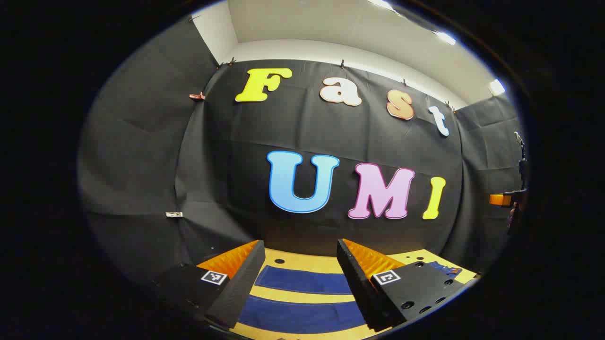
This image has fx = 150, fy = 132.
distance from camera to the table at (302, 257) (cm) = 74.2
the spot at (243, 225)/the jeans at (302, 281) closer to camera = jeans at (302, 281)
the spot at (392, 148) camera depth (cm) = 74.3
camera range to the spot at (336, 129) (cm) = 74.6
